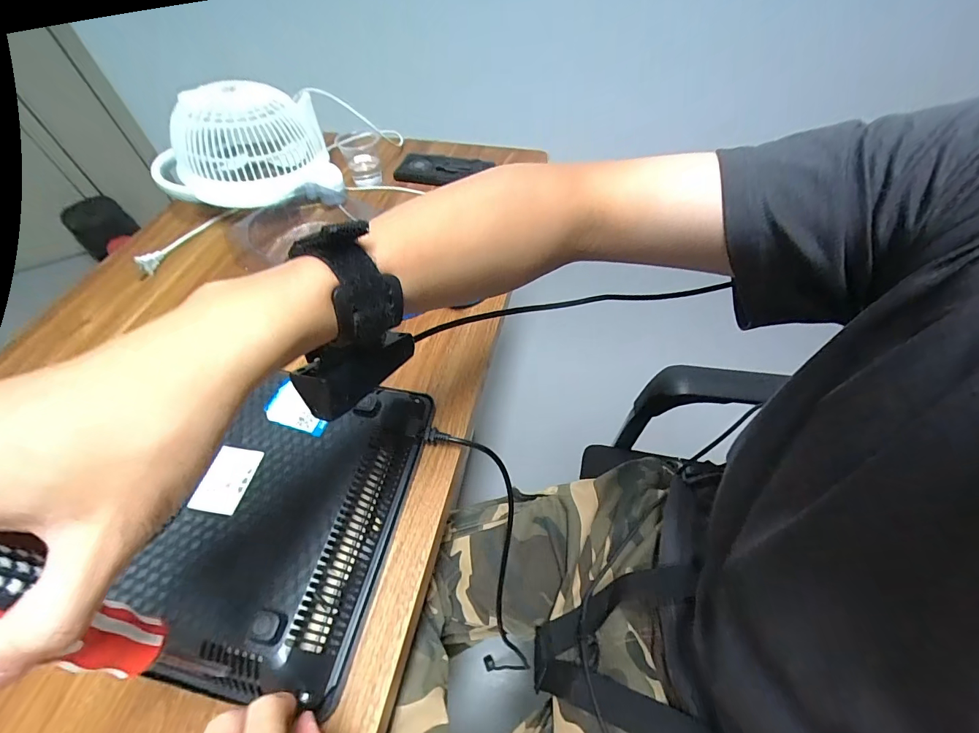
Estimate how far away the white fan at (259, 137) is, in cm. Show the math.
Edges: (151, 175), (342, 175)
True span ≈ 30.1 cm
Span in pixels = 342 − 151 = 191 px
Focal length ≈ 410 px
Distance = focal length × true span / span in pixels = 410 × 30.1 / 191 = 64.6 cm
